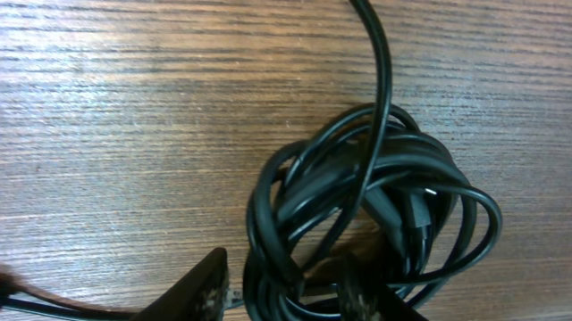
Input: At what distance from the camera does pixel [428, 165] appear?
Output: 3.6 inches
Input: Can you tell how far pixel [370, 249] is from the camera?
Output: 4.9 inches
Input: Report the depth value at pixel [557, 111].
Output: 4.7 inches
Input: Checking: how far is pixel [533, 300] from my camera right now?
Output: 5.9 inches
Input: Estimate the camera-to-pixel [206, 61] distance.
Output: 3.7 inches
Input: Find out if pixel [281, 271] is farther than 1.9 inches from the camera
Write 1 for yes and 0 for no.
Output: 1
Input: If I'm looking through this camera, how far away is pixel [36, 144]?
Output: 3.7 inches
